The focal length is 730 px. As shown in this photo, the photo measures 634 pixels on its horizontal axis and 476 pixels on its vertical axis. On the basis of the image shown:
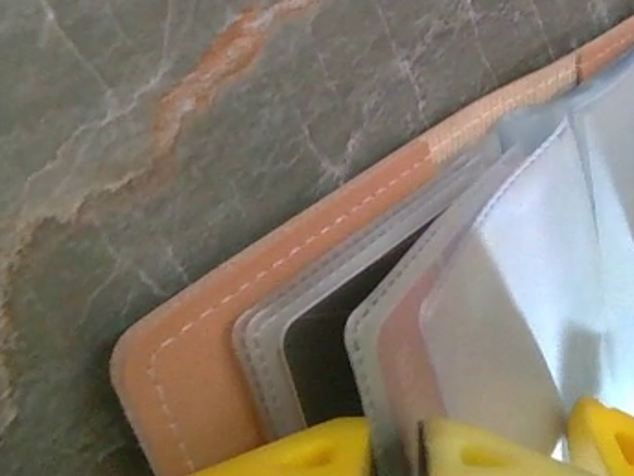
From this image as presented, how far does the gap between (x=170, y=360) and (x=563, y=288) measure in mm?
76

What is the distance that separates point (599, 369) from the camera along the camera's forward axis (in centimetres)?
14.9

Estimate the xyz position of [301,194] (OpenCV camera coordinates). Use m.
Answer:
(-0.002, -0.006, 0.105)

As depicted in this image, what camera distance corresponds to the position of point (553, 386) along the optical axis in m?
0.133

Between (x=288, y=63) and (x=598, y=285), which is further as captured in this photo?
(x=598, y=285)

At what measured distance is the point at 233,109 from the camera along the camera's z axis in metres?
0.095

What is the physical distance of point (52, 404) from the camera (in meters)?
0.088

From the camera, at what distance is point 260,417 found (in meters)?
0.094

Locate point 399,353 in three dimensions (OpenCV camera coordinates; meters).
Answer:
(0.010, 0.014, 0.091)

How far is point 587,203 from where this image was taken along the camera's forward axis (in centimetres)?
13.3

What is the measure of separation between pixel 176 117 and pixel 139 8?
1.3 cm

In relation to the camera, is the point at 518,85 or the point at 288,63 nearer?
the point at 288,63

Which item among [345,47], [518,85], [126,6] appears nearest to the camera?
[126,6]

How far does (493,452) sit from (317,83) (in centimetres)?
5.5

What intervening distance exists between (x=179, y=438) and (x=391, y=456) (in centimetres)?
2.6

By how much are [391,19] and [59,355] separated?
0.217 ft

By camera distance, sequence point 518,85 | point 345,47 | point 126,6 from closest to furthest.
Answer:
point 126,6 < point 345,47 < point 518,85

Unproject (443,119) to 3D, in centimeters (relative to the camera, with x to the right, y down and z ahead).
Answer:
(2.2, -2.0, 12.1)

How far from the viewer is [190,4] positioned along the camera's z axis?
0.289ft

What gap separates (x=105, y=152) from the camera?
85 millimetres

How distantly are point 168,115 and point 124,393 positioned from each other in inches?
1.30

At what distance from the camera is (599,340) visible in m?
0.146
